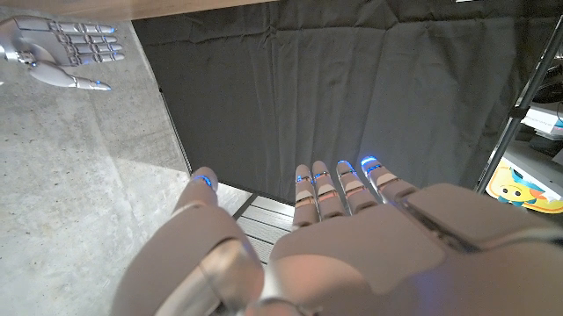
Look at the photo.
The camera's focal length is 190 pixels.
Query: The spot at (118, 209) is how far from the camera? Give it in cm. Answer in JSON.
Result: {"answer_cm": 107}
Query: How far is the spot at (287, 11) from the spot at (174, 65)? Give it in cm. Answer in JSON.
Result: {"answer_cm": 66}
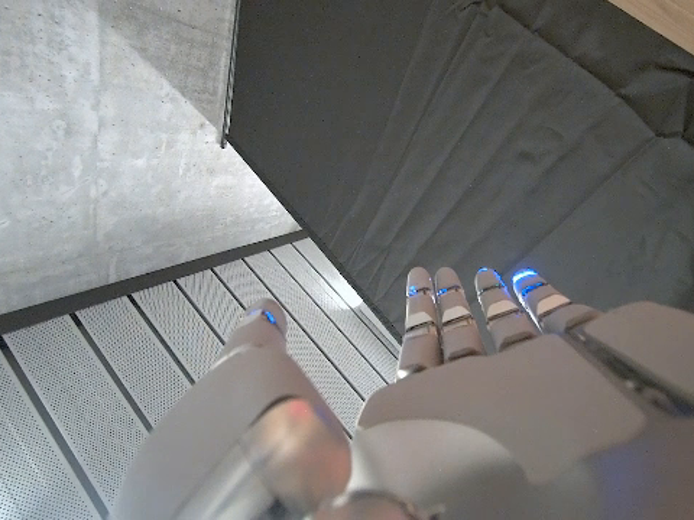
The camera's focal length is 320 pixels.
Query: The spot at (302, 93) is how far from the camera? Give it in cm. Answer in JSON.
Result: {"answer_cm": 103}
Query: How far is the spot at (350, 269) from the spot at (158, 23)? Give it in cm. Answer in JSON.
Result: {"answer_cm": 87}
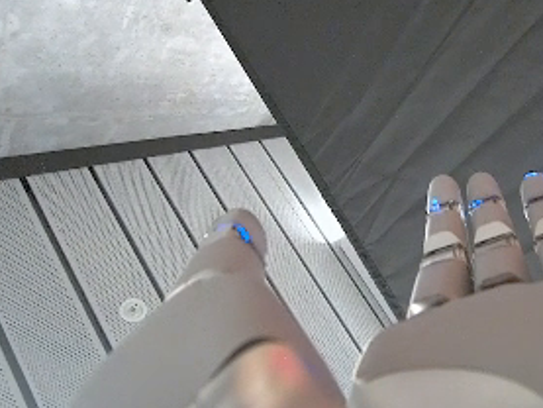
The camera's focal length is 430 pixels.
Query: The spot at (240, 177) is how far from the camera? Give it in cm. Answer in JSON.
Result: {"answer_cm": 207}
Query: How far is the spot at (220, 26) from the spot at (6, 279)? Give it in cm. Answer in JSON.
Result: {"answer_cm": 86}
